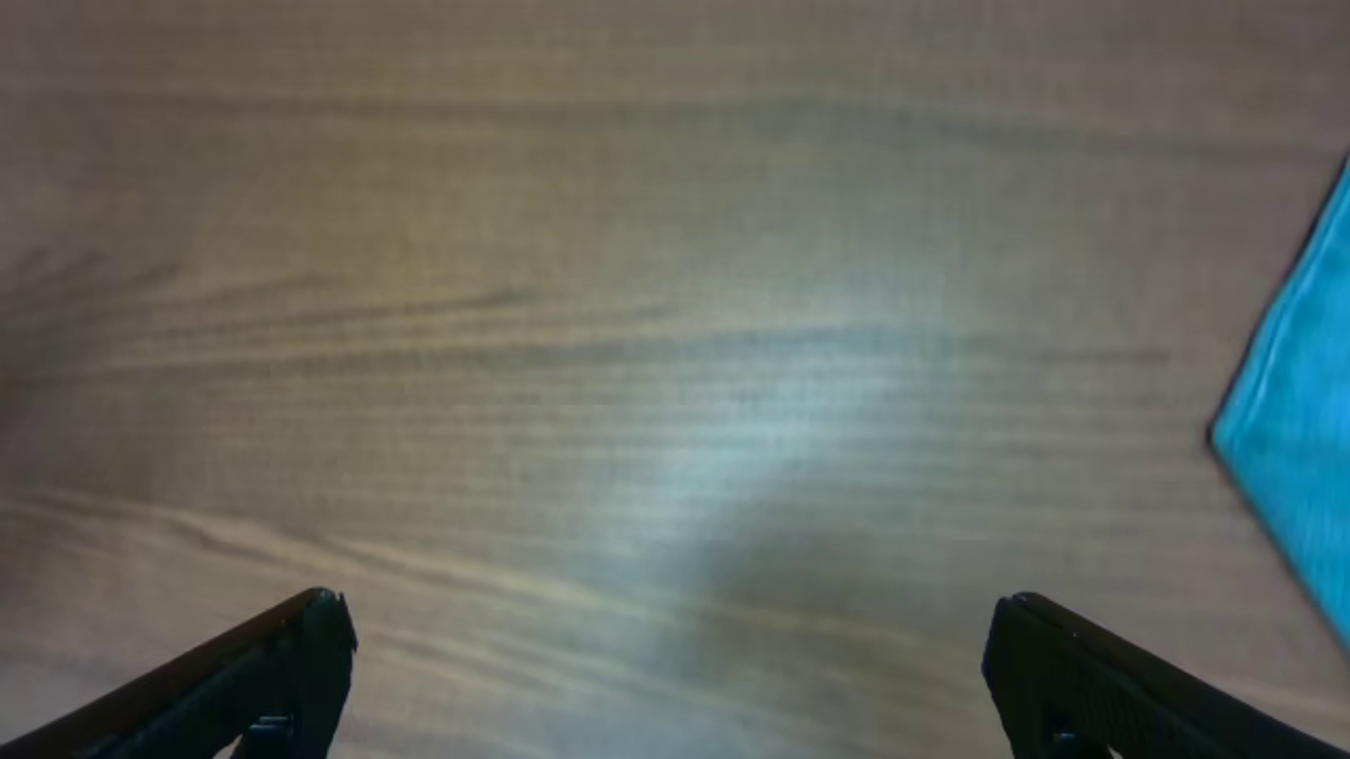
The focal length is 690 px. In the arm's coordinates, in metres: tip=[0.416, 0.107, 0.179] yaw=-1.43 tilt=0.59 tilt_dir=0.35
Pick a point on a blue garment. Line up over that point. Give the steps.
Blue garment: pixel (1281, 429)
Spot straight below the gripper: (734, 531)
Offset right in the image ≈ 0.200 m
Offset up in the image ≈ 0.040 m
Image right, in the arm's axes = (cos(yaw), sin(yaw)) = (cos(-1.43), sin(-1.43)) = (0.140, -0.990)
Image up, in the arm's axes = (-sin(yaw), cos(yaw)) = (0.990, 0.140)
Move = offset right · image right + offset up · image up = 0.200 · (0.140, -0.990) + 0.040 · (0.990, 0.140) = (0.068, -0.192) m
New position = tip + move = (0.416, 0.107) + (0.068, -0.192) = (0.484, -0.085) m
Distance to move = √(0.068² + (-0.192)²) = 0.204 m
Lined up to begin with (within 0.02 m)? 0.204 ≥ 0.02, so no
